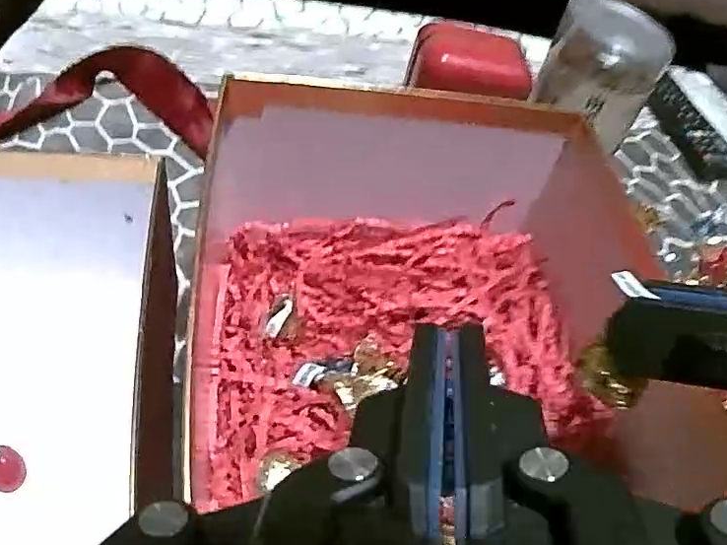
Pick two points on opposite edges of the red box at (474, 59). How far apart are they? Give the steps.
Actual size ≈ 7.7 cm
Opposite edges: (412, 52), (527, 66)
Apparent size = √((527 − 412)² + (66 − 52)²) = 116 px
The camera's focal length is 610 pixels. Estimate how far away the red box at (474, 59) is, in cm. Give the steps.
Depth = focal length × actual size ÷ apparent size = 610 × 7.7 ÷ 116 = 40.5 cm
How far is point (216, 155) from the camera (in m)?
0.21
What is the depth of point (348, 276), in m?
0.27
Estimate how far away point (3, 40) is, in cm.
96.1
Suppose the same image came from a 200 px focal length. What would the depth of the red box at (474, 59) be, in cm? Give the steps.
Depth = focal length × actual size ÷ apparent size = 200 × 7.7 ÷ 116 = 13.3 cm
